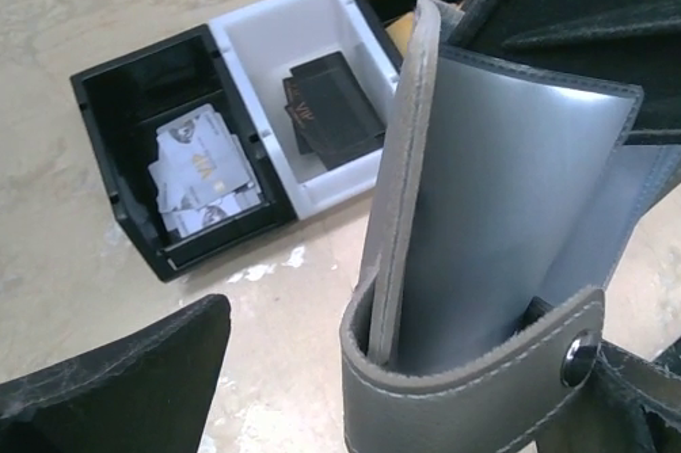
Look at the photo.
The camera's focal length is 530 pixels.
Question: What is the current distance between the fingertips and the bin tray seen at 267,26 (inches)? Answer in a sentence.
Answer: The straight-line distance between the gripper tips and the bin tray seen at 267,26 is 15.3 inches.

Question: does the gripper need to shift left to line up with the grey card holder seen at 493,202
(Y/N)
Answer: N

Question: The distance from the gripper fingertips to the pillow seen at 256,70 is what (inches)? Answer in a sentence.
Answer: I don't see a pillow.

